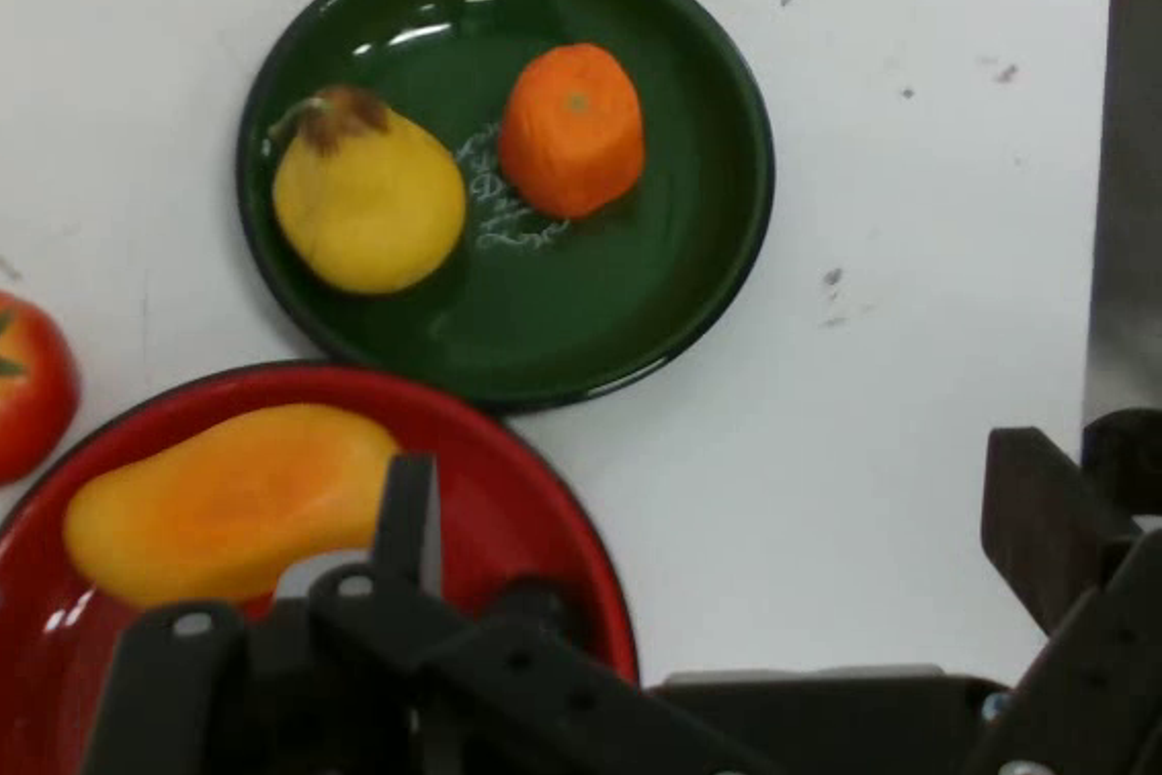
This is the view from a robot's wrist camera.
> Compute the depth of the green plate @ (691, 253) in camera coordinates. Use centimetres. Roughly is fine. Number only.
52
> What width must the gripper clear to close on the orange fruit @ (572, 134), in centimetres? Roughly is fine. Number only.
6
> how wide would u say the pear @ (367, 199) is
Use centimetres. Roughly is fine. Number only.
7
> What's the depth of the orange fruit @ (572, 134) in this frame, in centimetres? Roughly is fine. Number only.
50
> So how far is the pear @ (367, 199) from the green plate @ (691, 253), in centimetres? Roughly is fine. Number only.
14
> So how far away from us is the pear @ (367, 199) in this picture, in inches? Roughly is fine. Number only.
18
